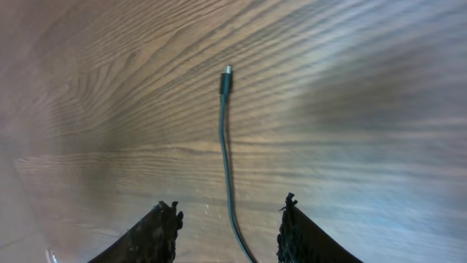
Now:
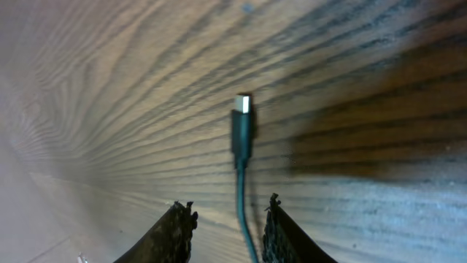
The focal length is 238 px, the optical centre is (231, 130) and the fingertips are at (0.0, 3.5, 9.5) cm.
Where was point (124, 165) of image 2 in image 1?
[140, 123]
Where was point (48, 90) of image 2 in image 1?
[85, 73]
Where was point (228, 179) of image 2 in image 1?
[215, 116]
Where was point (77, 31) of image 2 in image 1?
[132, 32]
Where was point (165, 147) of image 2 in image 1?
[178, 103]
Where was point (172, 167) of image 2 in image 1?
[179, 116]
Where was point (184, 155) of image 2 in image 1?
[190, 105]
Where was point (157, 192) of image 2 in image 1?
[164, 139]
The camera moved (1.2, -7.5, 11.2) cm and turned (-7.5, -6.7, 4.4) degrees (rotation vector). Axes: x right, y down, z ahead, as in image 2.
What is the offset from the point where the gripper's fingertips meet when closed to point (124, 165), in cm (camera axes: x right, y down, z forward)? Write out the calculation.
Same point in image 1: (140, 123)
Lens distortion: small
Without the rotation = (140, 123) rotated by (7.5, 6.7, -4.4) degrees = (168, 98)
Disparity in y = 98 - 165 = -67 px
Pixels from centre = 98 - 130 = -32 px
Depth = (focal length * move down - pixels from centre * move ahead) / disparity = (238 * (-7.5) - (-32) * 11.2) / (-67) = (-1785 - (-358.4)) / (-67) = -1426.6 / (-67) = 21.3 cm
Right of the camera = (x - centre x) * depth / focal length = (124 - 231) * 21.3 / 238 = -9.6 cm
Down from the camera = (y - centre y) * depth / focal length = (165 - 130) * 21.3 / 238 = 3.1 cm
From the fingertips = (right, down, depth) - fingertips = (-9.6, 3.1, 21.3) - (0.0, 3.5, 9.5) = (-9.6, -0.4, 11.8) cm
Would closing now pinch that exact spot? no
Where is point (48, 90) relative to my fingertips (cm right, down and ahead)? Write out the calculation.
Same point in image 1: (85, 73)
Lens distortion: small
Without the rotation = (85, 73) rotated by (7.5, 6.7, -4.4) degrees = (112, 54)
Disparity in x = 112 - 48 = 64 px
Pixels from centre = 112 - 231 = -119 px
Depth = (focal length * move right - pixels from centre * move ahead) / disparity = (238 * 1.2 - (-119) * 11.2) / 64 = (285.6 - (-1332.8)) / 64 = 1618.4 / 64 = 25.3 cm
Right of the camera: about -19.7 cm
Down from the camera: about -4.3 cm
From the fingertips = (right, down, depth) - fingertips = (-19.7, -4.3, 25.3) - (0.0, 3.5, 9.5) = (-19.7, -7.8, 15.8) cm
Would closing now pinch that exact spot? no
